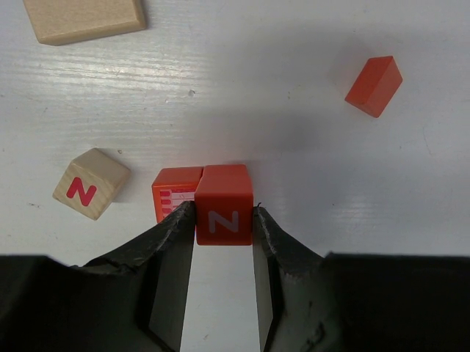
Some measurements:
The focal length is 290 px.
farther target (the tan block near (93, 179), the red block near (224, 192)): The tan block.
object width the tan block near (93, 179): 3.1 cm.
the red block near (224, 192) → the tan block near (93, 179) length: 8.5 cm.
